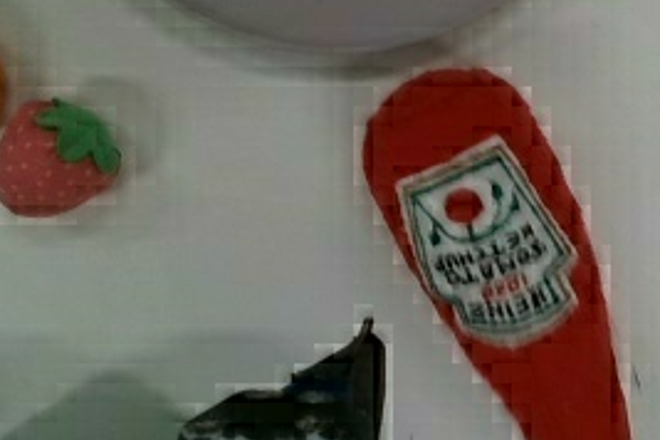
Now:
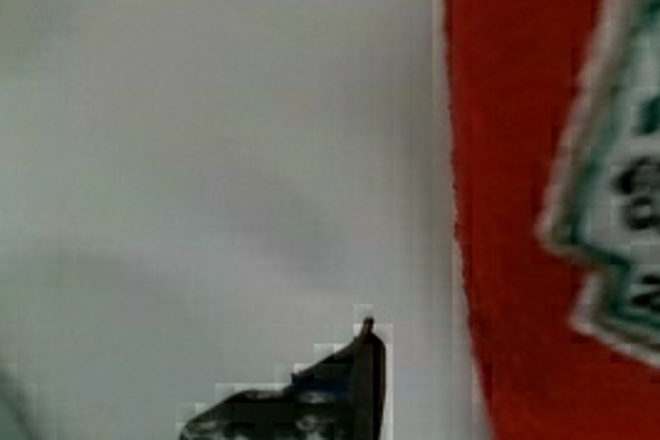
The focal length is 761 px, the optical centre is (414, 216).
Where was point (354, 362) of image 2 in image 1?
on the gripper
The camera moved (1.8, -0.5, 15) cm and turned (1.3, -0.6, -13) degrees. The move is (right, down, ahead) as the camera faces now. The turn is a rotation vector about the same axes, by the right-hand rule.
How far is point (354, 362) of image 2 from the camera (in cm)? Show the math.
Same point in image 1: it moves with the camera, so can't triangulate
Depth by eye ≈ 13.8 cm
